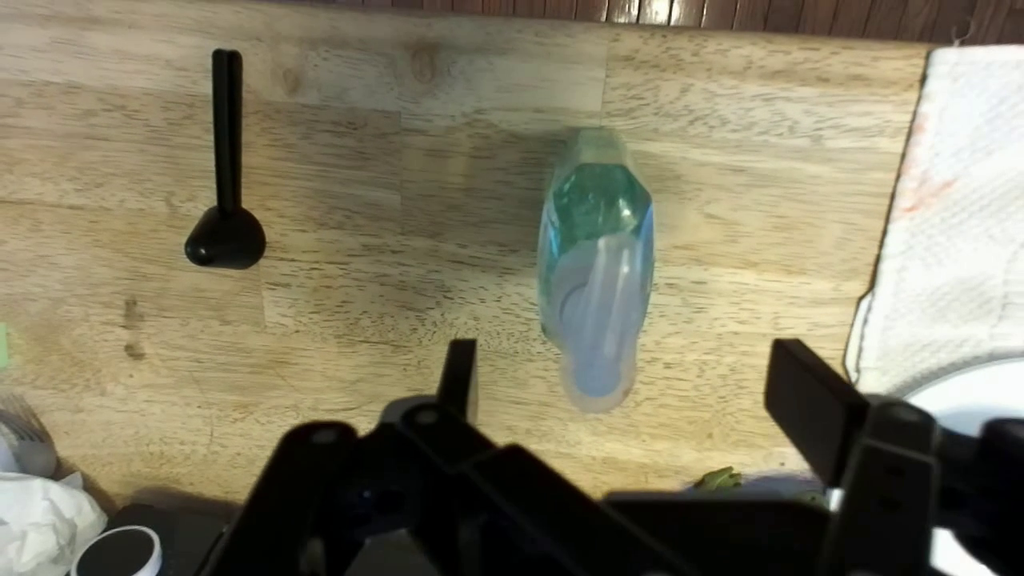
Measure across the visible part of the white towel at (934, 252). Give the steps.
Physical size ≈ 15.9 cm
Edges: (934, 50), (934, 371)
Size in the image = 371 − 50 = 321 px
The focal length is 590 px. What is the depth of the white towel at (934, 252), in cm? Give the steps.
Distance from the camera = focal length × physical size ÷ size in the image = 590 × 15.9 ÷ 321 = 29.2 cm
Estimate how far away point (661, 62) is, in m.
0.27
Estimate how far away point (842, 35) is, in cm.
26.1
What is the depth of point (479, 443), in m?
0.11
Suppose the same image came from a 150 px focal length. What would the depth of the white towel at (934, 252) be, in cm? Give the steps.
Distance from the camera = focal length × physical size ÷ size in the image = 150 × 15.9 ÷ 321 = 7.4 cm
